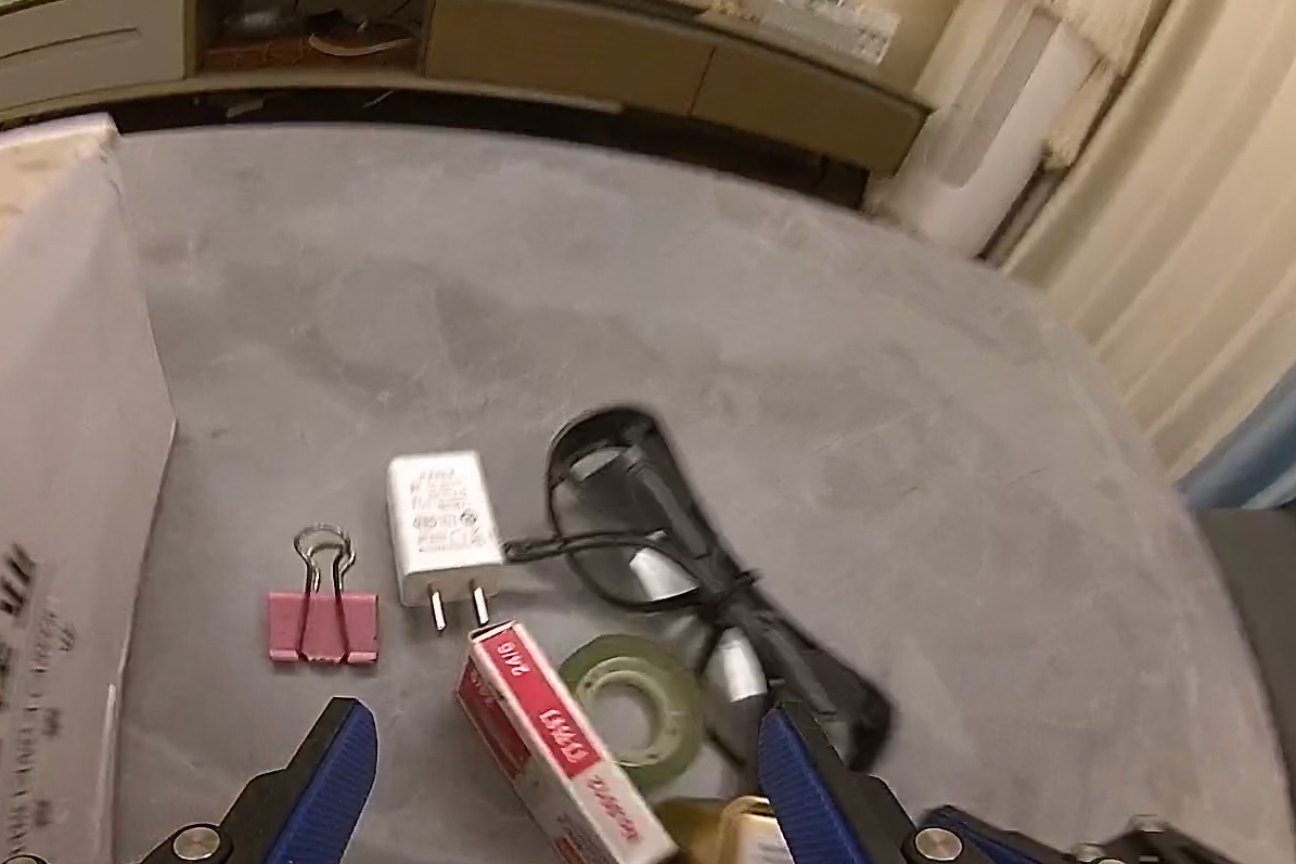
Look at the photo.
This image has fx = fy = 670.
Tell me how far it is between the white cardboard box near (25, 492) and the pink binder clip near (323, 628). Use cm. 9.4 centimeters
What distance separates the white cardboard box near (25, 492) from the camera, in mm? 105 millimeters
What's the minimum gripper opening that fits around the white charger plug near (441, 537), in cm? 3.1 centimeters
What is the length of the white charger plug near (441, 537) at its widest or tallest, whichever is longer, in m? 0.047 meters
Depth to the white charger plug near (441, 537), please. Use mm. 192 millimeters
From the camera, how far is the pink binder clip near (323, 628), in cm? 18.1 centimeters
